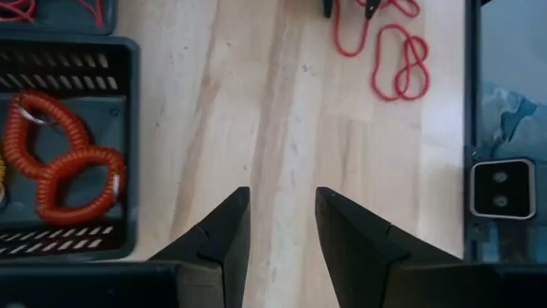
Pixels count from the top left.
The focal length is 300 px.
Operator: Would turning the camera left swing it away from or toward the black basket seen at column 81, row 68?
Robot: toward
Operator: Compared with panning left, does panning the camera right carry less or more chance of the black basket seen at column 81, row 68 blocking the middle of the view?
Robot: less
Operator: From the camera's perspective, if the gripper moves sideways to knock the orange-red coil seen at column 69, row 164 aside, is the gripper side farthest from the orange-red coil its left or right?
Robot: right
